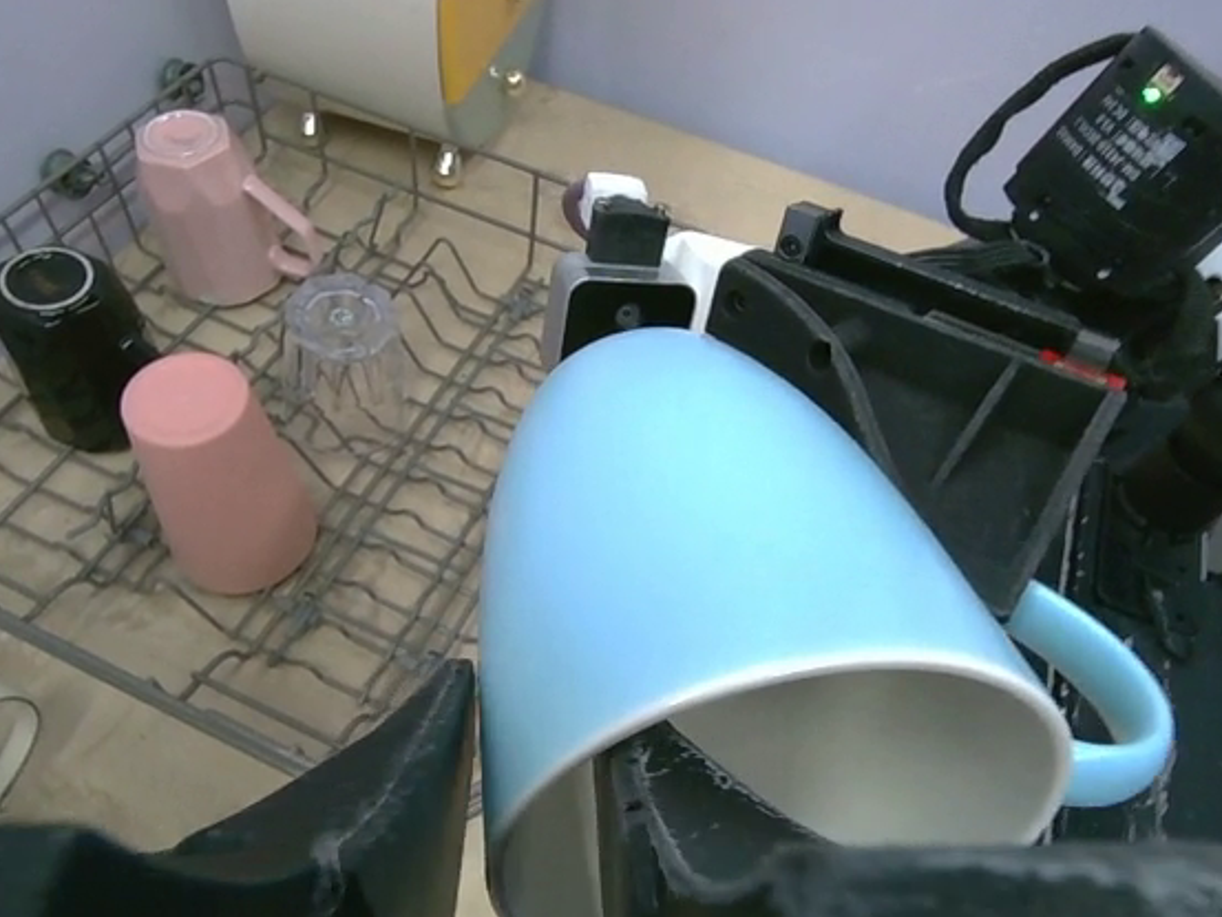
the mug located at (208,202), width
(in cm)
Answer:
roughly 8.4 centimetres
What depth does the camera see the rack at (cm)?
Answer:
Estimated at 52.0 centimetres.
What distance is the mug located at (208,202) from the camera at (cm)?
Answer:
Estimated at 55.8 centimetres.
